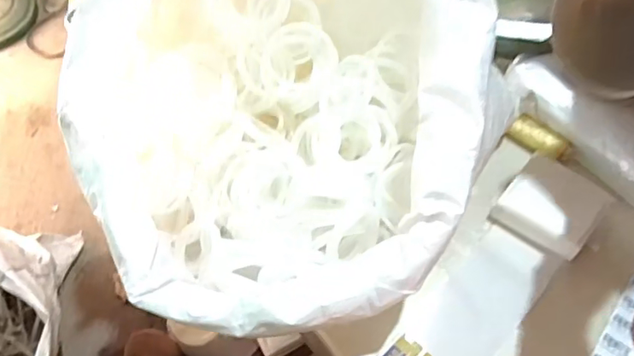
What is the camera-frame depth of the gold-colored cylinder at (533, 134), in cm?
64.6
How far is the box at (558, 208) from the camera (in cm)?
58.1
